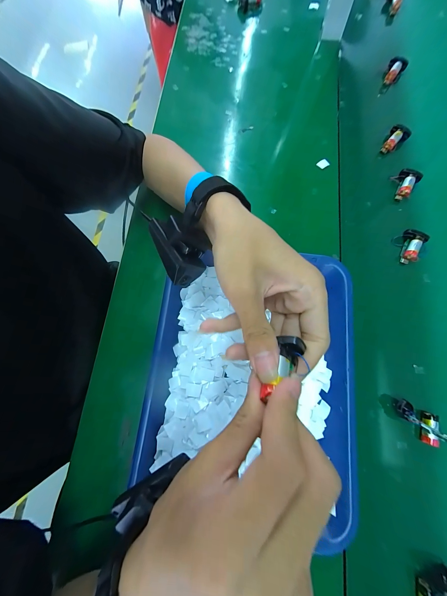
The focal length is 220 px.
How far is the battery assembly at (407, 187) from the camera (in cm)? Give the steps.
Endpoints: (405, 168), (405, 198)
Real size ≈ 5.1 cm
Size in pixels = 198 - 168 = 30 px
Distance from the camera = focal length × real size / size in pixels = 220 × 5.1 / 30 = 37.4 cm
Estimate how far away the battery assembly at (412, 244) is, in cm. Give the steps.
Endpoints: (392, 240), (428, 240)
Real size ≈ 5.5 cm
Size in pixels = 428 - 392 = 36 px
Distance from the camera = focal length × real size / size in pixels = 220 × 5.5 / 36 = 33.6 cm
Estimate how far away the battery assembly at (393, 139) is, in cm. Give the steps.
Endpoints: (406, 126), (380, 154)
Real size ≈ 6.6 cm
Size in pixels = √((406 - 380)² + (154 - 126)²) = 38 px
Distance from the camera = focal length × real size / size in pixels = 220 × 6.6 / 38 = 38.2 cm
